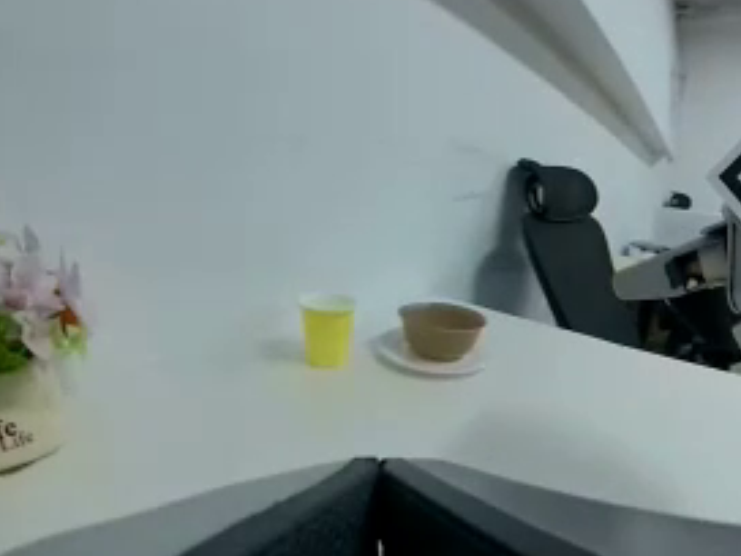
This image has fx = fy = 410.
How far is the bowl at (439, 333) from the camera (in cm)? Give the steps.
True size ≈ 9.4 cm
Opposite edges: (404, 332), (480, 332)
Size in the image = 480 − 404 = 76 px
Depth = focal length × true size / size in the image = 410 × 9.4 / 76 = 50.7 cm
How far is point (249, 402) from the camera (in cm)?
39.2
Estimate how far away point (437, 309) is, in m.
0.573
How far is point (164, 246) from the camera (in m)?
0.430
